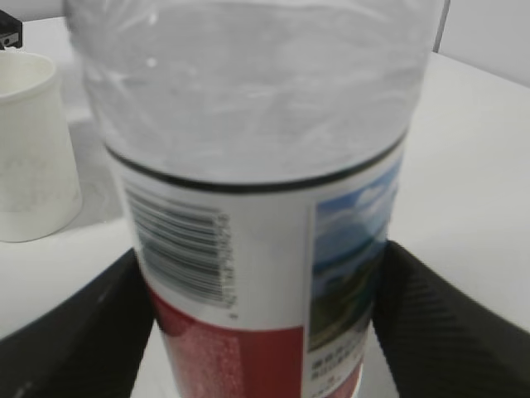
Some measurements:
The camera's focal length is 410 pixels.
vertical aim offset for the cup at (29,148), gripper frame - 0.3 centimetres up
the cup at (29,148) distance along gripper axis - 10.2 centimetres
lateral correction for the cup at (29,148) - Left
